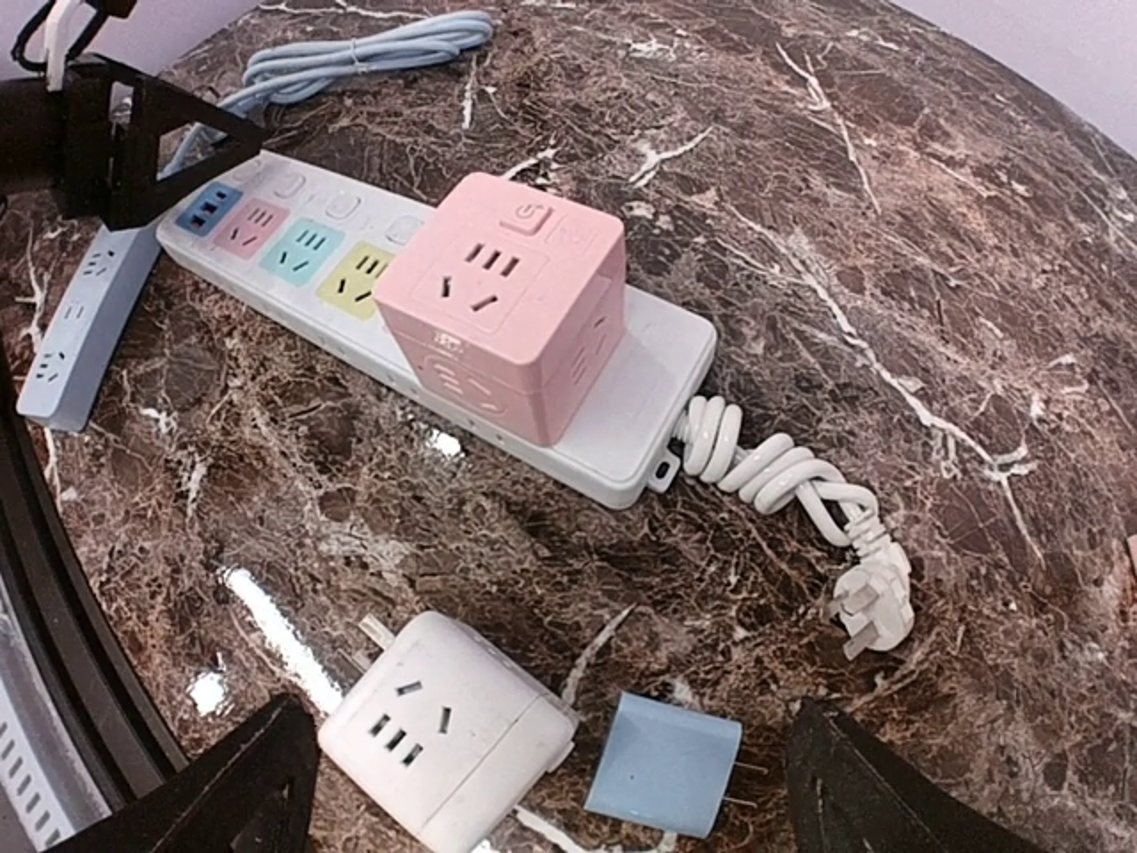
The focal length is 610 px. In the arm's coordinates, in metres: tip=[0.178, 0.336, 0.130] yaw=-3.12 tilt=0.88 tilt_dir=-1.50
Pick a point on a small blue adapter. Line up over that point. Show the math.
Small blue adapter: pixel (661, 765)
Where the gripper would land: (571, 719)
Offset right in the image ≈ 0.027 m
Offset up in the image ≈ -0.017 m
Image right, in the arm's axes = (cos(yaw), sin(yaw)) = (cos(-3.12), sin(-3.12)) = (-1.000, -0.022)
Image up, in the arm's axes = (-sin(yaw), cos(yaw)) = (0.022, -1.000)
Move = offset right * image right + offset up * image up = 0.027 * (-1.000, -0.022) + (-0.017) * (0.022, -1.000) = (-0.027, 0.016) m
Goal = tip + move = (0.178, 0.336) + (-0.027, 0.016) = (0.151, 0.352) m
Distance to move = sqrt((-0.027)^2 + 0.016^2) = 0.031 m
Lined up already (within 0.02 m)? 0.031 >= 0.02, so no
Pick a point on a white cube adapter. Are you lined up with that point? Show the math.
White cube adapter: pixel (445, 725)
Where the gripper would land: (571, 719)
Offset right in the image ≈ -0.035 m
Offset up in the image ≈ -0.002 m
Image right, in the arm's axes = (cos(yaw), sin(yaw)) = (cos(-3.12), sin(-3.12)) = (-1.000, -0.022)
Image up, in the arm's axes = (-sin(yaw), cos(yaw)) = (0.022, -1.000)
Move = offset right * image right + offset up * image up = -0.035 * (-1.000, -0.022) + (-0.002) * (0.022, -1.000) = (0.035, 0.003) m
Goal = tip + move = (0.178, 0.336) + (0.035, 0.003) = (0.213, 0.339) m
Distance to move = sqrt(0.035^2 + 0.003^2) = 0.035 m
Lined up (within 0.02 m)? 0.035 >= 0.02, so no
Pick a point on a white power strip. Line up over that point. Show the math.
White power strip: pixel (644, 382)
Where the gripper would land: (571, 719)
Offset right in the image ≈ 0.027 m
Offset up in the image ≈ 0.114 m
Image right, in the arm's axes = (cos(yaw), sin(yaw)) = (cos(-3.12), sin(-3.12)) = (-1.000, -0.022)
Image up, in the arm's axes = (-sin(yaw), cos(yaw)) = (0.022, -1.000)
Move = offset right * image right + offset up * image up = 0.027 * (-1.000, -0.022) + 0.114 * (0.022, -1.000) = (-0.024, -0.115) m
Goal = tip + move = (0.178, 0.336) + (-0.024, -0.115) = (0.154, 0.221) m
Distance to move = sqrt((-0.024)^2 + (-0.115)^2) = 0.117 m
Lined up already (within 0.02 m)? 0.117 >= 0.02, so no
